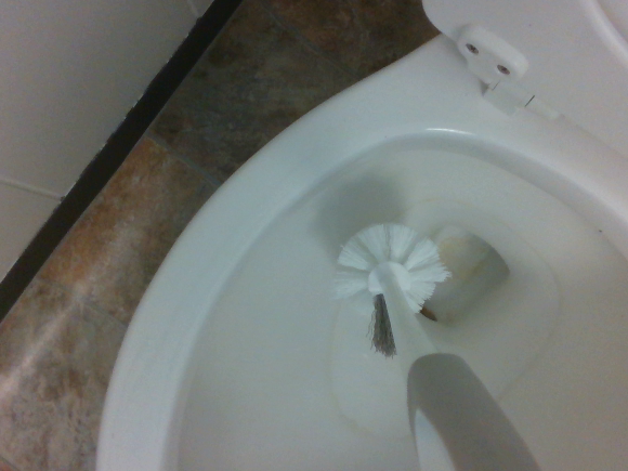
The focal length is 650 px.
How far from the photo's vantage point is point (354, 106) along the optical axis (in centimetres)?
39.4

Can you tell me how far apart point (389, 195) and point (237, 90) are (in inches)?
12.92

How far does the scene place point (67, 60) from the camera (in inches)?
20.42

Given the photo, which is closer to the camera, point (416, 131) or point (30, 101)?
point (416, 131)

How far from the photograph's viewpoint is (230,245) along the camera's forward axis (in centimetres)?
38.6

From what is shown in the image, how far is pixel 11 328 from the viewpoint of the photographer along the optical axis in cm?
74.8

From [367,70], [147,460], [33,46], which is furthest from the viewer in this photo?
[367,70]

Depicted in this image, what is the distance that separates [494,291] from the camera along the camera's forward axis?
0.61 meters

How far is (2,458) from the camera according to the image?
29.73 inches

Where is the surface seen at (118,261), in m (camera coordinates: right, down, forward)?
(-0.224, 0.030, 0.758)

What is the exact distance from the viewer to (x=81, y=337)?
758 millimetres

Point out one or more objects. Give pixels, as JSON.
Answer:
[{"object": "bristles", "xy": [390, 244]}]

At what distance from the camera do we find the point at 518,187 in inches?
18.83

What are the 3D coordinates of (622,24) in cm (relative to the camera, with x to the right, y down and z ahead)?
(13.2, -9.1, 28.3)

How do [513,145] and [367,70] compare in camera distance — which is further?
[367,70]

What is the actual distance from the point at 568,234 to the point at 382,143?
0.576ft

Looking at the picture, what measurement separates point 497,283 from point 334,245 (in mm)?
200
